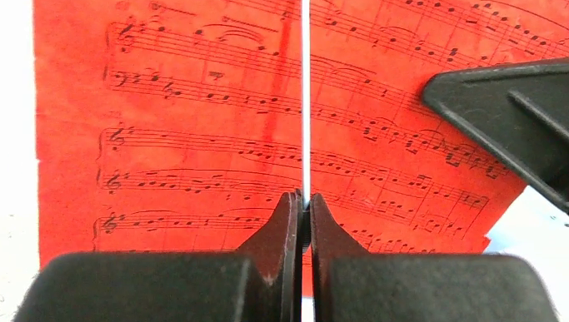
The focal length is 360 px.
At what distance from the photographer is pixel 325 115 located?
0.513 ft

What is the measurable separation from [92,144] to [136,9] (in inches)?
2.28

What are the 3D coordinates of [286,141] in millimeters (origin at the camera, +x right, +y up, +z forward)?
(1, 9, 165)

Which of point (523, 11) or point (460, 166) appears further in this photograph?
point (460, 166)

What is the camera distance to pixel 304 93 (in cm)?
14.6

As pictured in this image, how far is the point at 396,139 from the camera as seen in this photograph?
16.8 centimetres

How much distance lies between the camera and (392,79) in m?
0.151

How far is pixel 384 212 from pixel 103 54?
0.487ft

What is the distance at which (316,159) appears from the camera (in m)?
0.168

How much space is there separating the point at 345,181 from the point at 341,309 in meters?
0.146

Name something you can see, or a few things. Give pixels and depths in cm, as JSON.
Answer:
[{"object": "thin white rod", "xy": [306, 72], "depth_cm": 14.2}, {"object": "sheet", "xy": [206, 98], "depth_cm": 14.7}]

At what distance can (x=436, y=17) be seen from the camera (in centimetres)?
14.1

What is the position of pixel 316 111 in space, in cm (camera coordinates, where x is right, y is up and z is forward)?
(1.4, 2.2, 15.5)

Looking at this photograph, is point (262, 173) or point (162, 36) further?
point (262, 173)

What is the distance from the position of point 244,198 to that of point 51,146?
0.082m

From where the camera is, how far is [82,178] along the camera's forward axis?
0.158m

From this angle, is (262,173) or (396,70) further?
(262,173)

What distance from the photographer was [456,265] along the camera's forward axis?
33 millimetres
